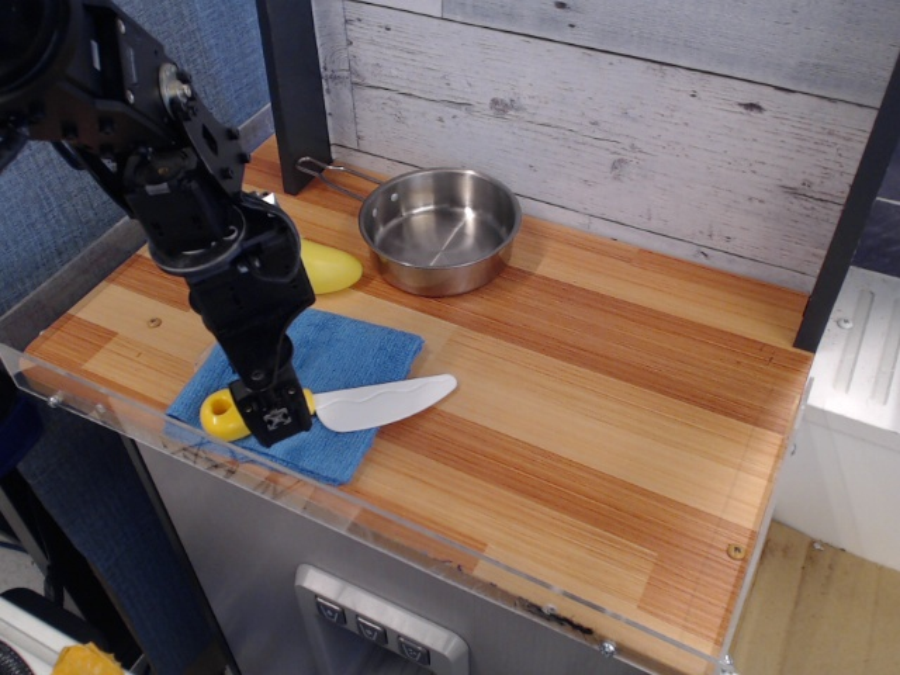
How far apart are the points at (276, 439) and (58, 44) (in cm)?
22.7
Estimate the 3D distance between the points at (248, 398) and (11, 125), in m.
0.15
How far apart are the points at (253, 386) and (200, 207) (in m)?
0.08
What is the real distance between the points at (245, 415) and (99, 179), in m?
0.12
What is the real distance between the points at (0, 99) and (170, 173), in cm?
10.0
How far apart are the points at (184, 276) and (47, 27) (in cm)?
13.6
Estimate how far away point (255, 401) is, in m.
0.37
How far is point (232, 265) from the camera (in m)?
0.35
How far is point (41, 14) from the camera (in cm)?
21.4
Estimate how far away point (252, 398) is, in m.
0.37
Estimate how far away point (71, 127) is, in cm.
27.0
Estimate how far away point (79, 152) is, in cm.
30.4
